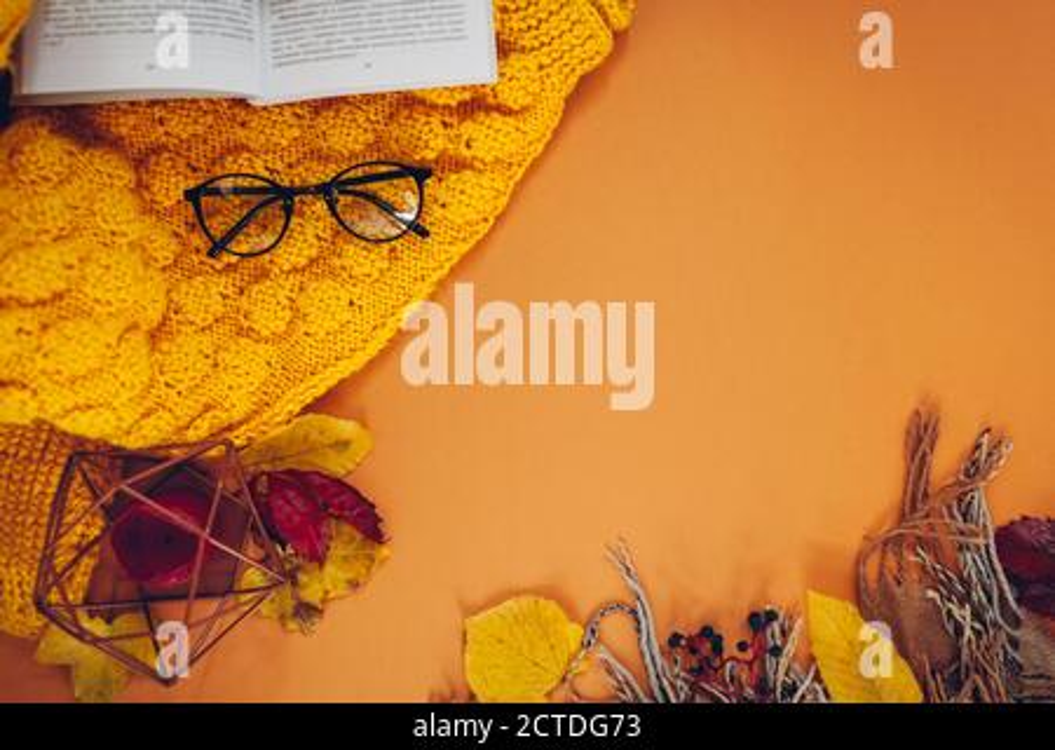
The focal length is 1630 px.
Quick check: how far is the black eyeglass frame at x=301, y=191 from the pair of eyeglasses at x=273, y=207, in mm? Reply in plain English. Approximately 23 millimetres.
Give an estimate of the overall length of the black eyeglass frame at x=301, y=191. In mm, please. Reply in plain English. It's about 135 millimetres long.
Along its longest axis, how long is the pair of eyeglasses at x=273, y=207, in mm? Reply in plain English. Probably 136 millimetres.
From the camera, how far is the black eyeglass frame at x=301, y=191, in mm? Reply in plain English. The black eyeglass frame at x=301, y=191 sits about 963 millimetres away.
